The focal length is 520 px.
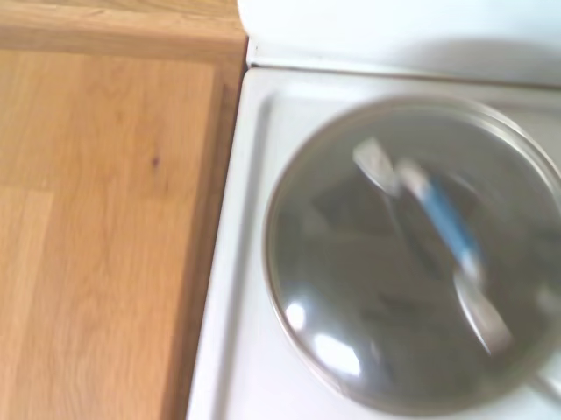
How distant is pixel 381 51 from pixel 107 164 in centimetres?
20.4

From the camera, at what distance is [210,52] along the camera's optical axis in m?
0.391

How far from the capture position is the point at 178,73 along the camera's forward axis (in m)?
0.376

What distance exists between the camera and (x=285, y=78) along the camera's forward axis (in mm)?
382

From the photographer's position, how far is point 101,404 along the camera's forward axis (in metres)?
0.334

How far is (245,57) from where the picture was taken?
0.393 meters

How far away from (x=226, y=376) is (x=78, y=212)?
0.150 meters

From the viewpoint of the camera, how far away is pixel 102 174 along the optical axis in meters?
0.365

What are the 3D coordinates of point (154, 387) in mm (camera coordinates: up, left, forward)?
(-110, 84, 334)

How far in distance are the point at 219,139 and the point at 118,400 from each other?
186 millimetres

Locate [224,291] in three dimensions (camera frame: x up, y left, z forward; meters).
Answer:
(-0.053, 0.042, 0.352)

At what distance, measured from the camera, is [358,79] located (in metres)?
0.377

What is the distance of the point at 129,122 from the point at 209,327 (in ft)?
0.506

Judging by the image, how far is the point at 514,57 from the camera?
34.4 centimetres

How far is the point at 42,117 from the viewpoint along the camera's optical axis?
1.235 feet

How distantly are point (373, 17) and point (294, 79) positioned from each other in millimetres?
74

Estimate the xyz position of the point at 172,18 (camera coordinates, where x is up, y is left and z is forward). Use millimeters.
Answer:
(147, 87, 400)

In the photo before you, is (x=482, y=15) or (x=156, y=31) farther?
(x=156, y=31)

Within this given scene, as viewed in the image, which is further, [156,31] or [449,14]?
[156,31]

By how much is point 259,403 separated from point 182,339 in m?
0.065
